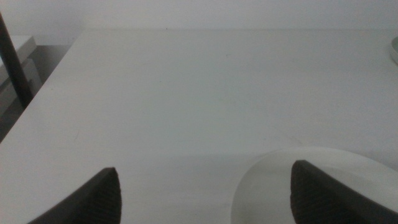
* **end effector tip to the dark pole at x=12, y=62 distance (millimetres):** 371
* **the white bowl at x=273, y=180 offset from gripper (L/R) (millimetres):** 72 right
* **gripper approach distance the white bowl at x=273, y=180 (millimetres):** 142
